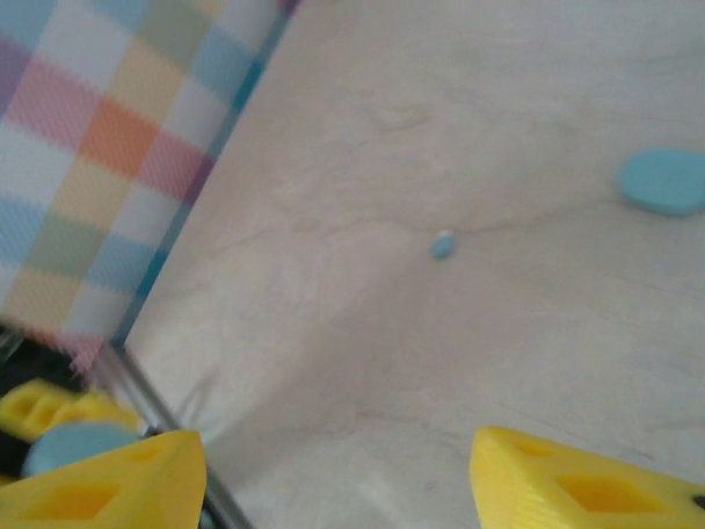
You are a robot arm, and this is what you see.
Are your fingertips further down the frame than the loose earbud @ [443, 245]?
Yes.

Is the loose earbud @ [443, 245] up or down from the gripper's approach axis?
Down.

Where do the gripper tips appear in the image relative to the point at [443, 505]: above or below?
Above.

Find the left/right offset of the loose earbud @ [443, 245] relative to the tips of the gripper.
Right 103 millimeters.

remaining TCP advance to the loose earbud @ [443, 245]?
Approximately 323 millimeters.

